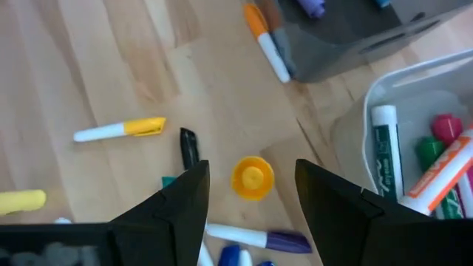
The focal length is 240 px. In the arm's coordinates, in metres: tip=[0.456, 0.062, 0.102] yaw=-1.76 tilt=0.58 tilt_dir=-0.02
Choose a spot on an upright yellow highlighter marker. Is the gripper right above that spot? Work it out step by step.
Upright yellow highlighter marker: pixel (252, 178)
Going straight down, the gripper lands at: (257, 173)
Offset right in the image ≈ -0.003 m
Offset up in the image ≈ -0.003 m
Image right, in the arm's axes = (cos(yaw), sin(yaw)) = (cos(-1.76), sin(-1.76)) = (-0.188, -0.982)
Image up, in the arm's axes = (-sin(yaw), cos(yaw)) = (0.982, -0.188)
Move = offset right * image right + offset up * image up = -0.003 * (-0.188, -0.982) + (-0.003) * (0.982, -0.188) = (-0.002, 0.004) m
Target = tip + move = (0.456, 0.062) + (-0.002, 0.004) = (0.454, 0.066) m
Distance to move = sqrt((-0.002)^2 + 0.004^2) = 0.004 m
Lined up (within 0.02 m)? 0.004 < 0.02, so yes
